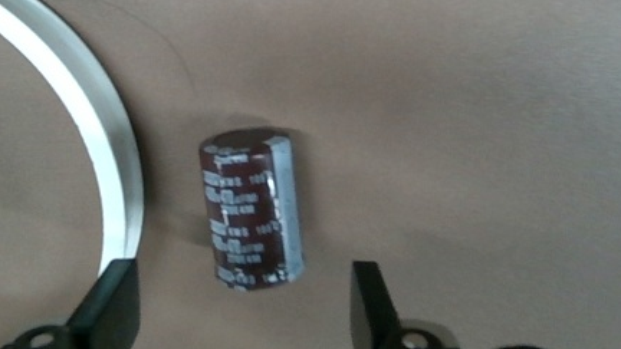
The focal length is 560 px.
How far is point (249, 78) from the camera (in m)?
0.19
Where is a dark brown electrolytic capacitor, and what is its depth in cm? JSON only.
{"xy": [252, 208], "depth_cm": 17.0}
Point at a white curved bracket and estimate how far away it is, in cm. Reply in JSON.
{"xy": [88, 105], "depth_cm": 16.9}
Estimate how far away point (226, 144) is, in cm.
17.5
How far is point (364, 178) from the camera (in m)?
0.20
